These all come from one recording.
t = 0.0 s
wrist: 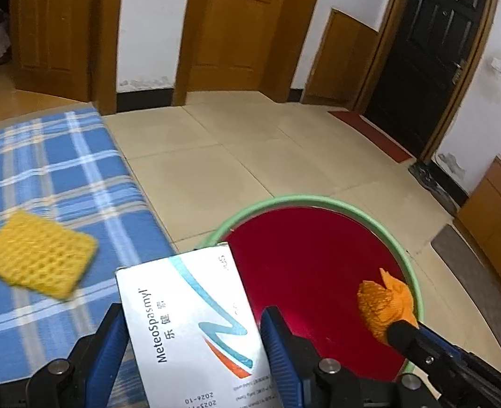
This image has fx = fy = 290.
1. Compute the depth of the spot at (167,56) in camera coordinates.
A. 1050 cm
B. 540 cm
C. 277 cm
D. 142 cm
D
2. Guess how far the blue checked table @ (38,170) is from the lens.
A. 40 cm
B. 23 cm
B
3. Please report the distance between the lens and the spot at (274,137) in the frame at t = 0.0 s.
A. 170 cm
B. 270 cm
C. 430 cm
A
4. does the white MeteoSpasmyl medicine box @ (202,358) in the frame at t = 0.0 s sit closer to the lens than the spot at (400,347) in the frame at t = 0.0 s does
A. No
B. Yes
B
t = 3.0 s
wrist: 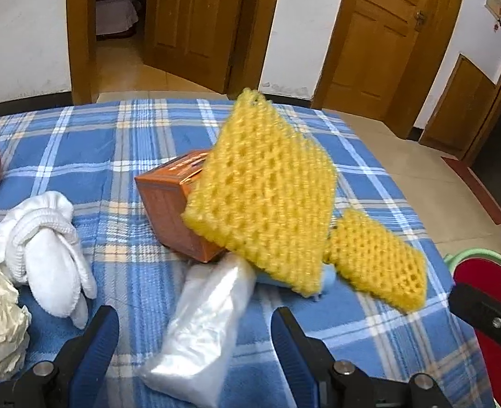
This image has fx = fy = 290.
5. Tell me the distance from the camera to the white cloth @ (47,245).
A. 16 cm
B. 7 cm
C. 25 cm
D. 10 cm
D
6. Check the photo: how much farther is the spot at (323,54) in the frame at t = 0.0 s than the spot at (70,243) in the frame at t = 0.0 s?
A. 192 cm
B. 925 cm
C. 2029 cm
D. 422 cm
A
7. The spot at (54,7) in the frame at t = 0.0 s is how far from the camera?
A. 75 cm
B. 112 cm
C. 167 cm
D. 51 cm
B
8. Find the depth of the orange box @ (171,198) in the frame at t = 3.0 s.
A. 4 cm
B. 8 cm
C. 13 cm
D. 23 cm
C
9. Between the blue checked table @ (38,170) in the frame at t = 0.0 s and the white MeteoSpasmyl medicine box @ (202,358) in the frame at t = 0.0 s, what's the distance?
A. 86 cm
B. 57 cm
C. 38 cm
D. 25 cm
D
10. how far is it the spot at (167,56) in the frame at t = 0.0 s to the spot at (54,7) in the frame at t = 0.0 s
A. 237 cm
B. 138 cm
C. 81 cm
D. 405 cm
C
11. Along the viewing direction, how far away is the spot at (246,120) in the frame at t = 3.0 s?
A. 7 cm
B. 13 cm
B
